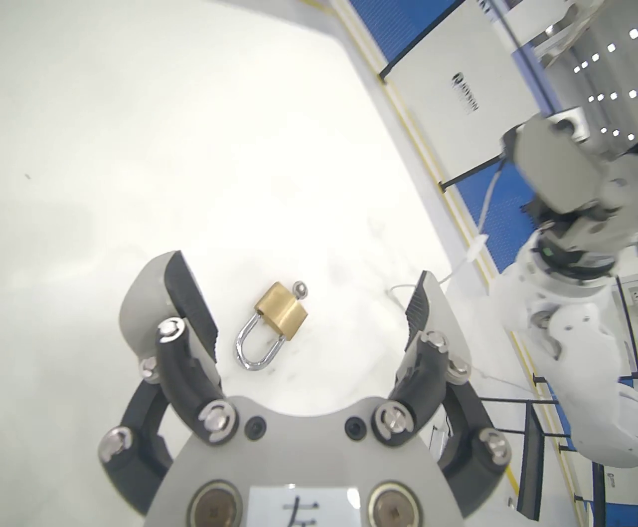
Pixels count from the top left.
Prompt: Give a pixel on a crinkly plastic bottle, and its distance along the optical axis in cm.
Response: Not in frame

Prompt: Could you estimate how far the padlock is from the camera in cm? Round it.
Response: 21

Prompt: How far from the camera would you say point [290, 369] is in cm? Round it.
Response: 22

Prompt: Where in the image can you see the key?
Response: [299, 289]

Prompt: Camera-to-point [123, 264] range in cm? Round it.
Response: 16

